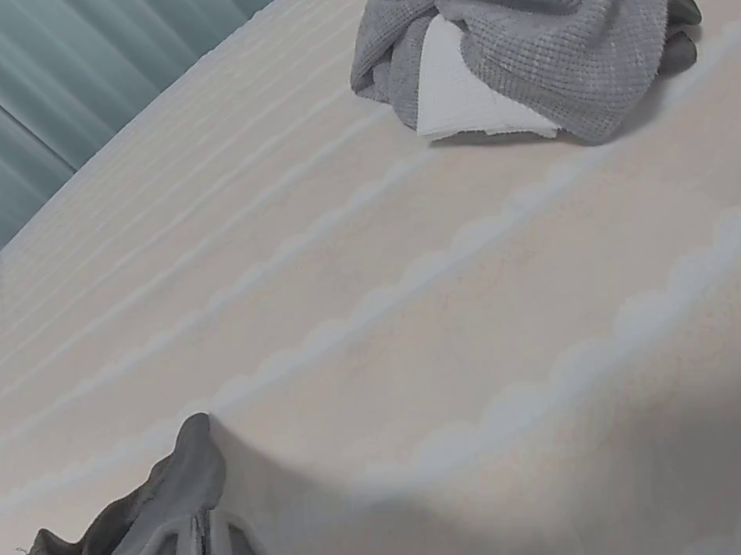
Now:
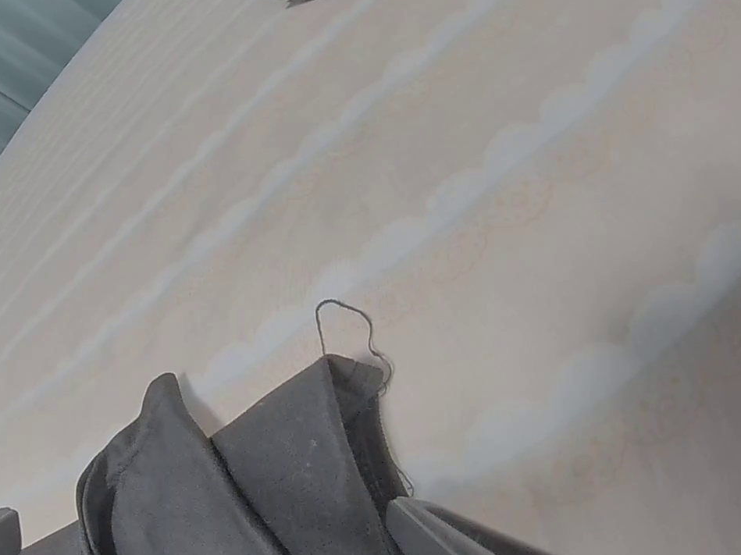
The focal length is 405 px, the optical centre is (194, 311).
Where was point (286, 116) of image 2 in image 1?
[457, 344]
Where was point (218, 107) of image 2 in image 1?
[336, 277]
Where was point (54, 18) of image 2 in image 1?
[112, 80]
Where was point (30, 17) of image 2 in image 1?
[88, 76]
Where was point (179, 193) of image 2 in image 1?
[276, 402]
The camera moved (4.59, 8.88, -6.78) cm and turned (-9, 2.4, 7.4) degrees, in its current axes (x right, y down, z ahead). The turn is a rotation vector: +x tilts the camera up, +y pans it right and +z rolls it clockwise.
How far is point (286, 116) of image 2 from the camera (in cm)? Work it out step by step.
Match in image 1: (457, 344)
Lens distortion: too large to triangulate
Depth ~ 21.7 cm
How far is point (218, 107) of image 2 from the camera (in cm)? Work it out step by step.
Match in image 1: (336, 277)
Lens distortion: too large to triangulate
Depth ~ 27.8 cm
